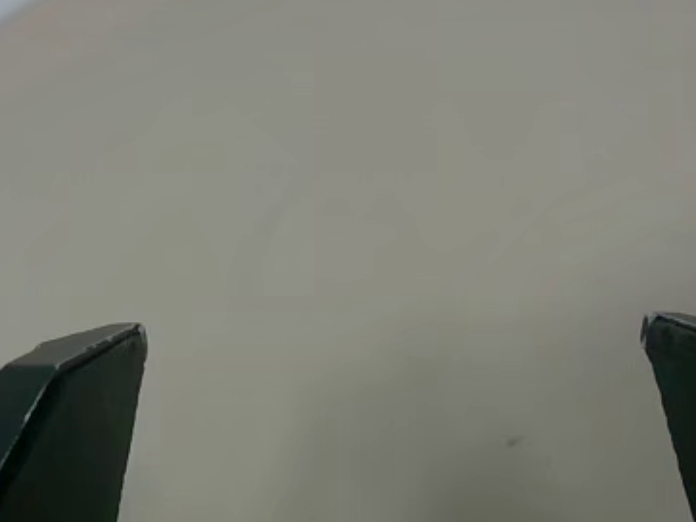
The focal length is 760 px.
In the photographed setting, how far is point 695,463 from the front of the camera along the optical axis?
0.092 metres

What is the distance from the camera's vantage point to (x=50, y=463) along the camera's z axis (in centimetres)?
6.9

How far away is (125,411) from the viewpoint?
0.092m

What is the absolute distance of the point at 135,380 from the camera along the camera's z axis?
9.7 cm

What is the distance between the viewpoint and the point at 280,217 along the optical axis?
23.3 centimetres

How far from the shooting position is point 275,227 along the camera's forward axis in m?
0.231

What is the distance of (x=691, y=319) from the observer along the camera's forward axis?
97 mm
